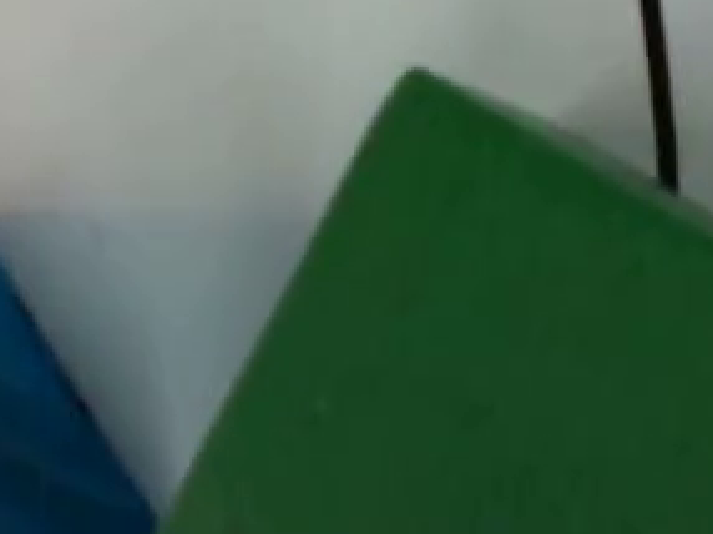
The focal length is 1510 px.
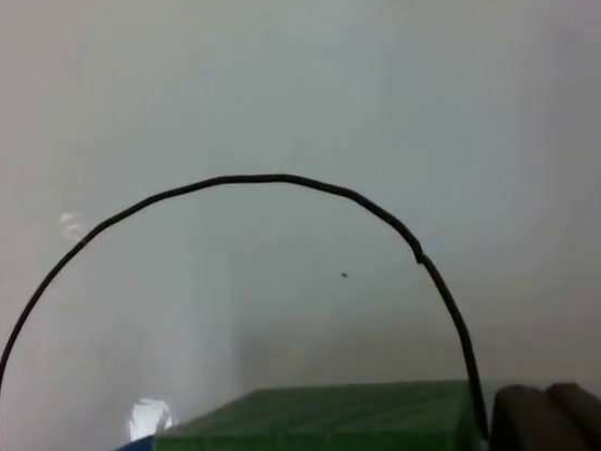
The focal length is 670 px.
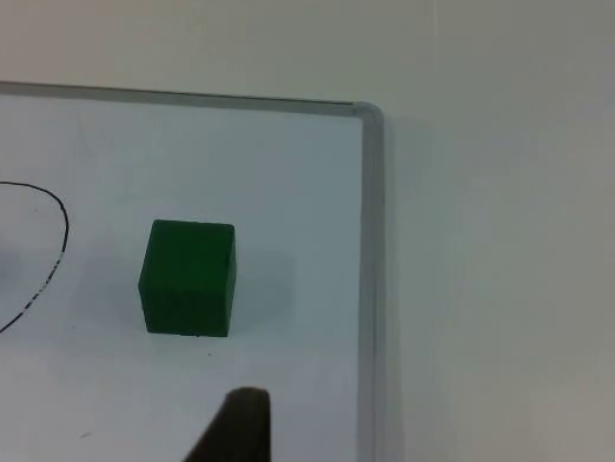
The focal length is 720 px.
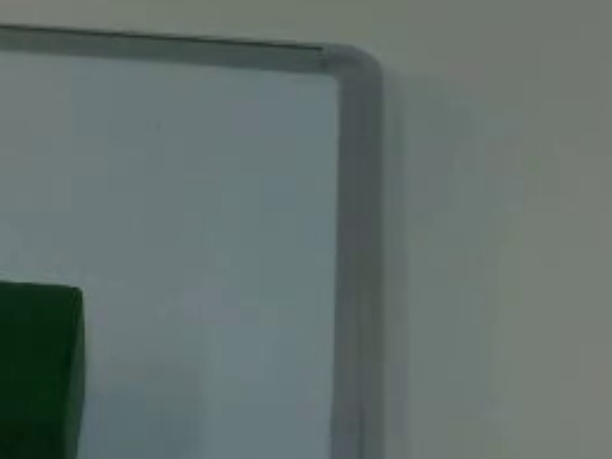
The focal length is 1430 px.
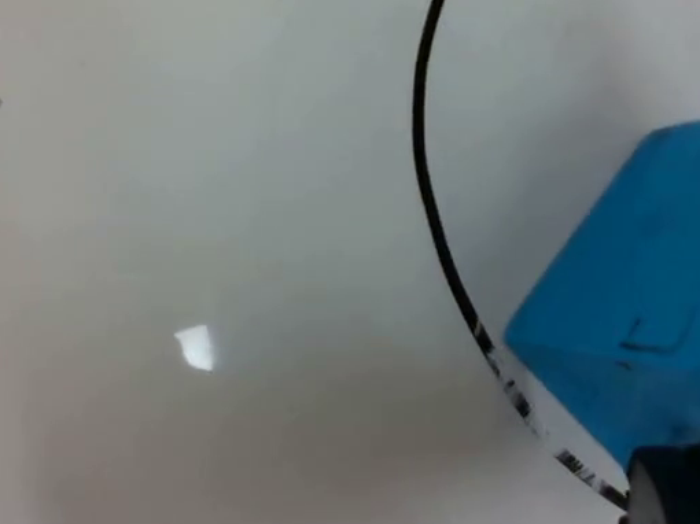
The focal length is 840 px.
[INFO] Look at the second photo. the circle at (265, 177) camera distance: 16.5 cm
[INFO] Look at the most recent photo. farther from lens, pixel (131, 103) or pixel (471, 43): pixel (471, 43)
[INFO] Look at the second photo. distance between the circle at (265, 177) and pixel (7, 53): 8.8 cm
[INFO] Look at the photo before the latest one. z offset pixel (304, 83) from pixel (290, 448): 12.5 cm
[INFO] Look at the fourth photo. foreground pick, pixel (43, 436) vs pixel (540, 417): pixel (43, 436)
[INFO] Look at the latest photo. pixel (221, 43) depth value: 13.0 cm
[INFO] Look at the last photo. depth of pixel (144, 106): 12.4 cm
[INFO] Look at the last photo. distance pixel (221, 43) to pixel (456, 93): 4.3 cm
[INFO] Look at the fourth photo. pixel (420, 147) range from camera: 55.6 cm
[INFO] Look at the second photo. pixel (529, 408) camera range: 10.7 cm
